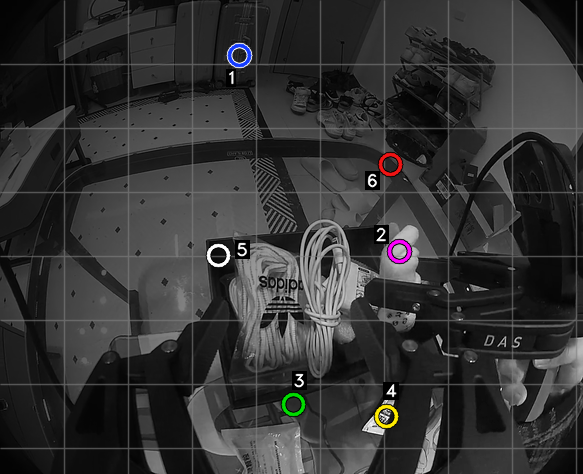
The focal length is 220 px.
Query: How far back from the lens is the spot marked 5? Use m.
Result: 0.160 metres
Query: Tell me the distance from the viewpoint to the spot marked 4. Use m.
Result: 0.162 metres
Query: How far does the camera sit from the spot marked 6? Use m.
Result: 0.433 metres
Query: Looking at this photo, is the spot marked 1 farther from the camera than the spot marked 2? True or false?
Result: True
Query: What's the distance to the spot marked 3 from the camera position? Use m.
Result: 0.167 metres
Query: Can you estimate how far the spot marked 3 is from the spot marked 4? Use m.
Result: 0.100 metres
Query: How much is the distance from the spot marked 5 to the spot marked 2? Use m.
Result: 0.133 metres
